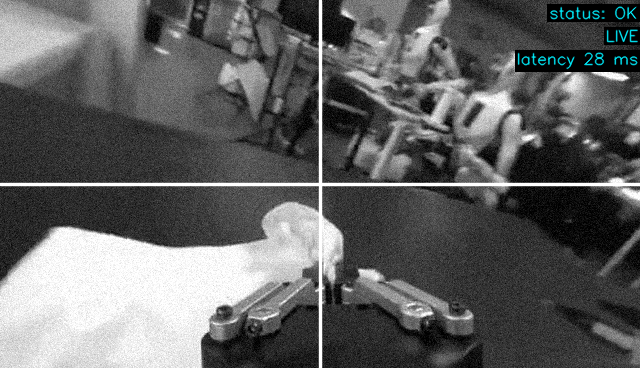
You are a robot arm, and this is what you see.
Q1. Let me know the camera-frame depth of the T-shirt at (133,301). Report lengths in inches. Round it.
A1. About 10 in

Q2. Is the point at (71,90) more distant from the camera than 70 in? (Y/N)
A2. N

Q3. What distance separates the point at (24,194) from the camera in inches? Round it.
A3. About 13 in

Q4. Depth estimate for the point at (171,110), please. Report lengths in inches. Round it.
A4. About 116 in

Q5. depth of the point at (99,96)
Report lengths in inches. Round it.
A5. About 41 in

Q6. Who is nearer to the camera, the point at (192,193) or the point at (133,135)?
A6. The point at (192,193)

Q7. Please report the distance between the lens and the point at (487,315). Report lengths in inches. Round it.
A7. About 18 in

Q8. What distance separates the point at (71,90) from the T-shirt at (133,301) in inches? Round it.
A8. About 39 in

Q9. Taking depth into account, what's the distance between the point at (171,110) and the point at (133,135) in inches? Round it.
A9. About 106 in

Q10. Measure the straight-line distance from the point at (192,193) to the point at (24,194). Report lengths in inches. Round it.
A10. About 7 in

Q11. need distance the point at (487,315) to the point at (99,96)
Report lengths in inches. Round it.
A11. About 44 in

